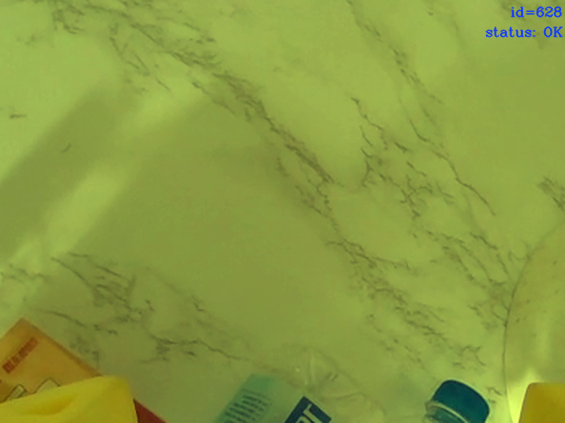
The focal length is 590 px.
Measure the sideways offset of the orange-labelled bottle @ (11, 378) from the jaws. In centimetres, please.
Just about 11 cm left.
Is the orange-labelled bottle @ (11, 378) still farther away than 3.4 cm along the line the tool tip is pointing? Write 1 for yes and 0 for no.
1
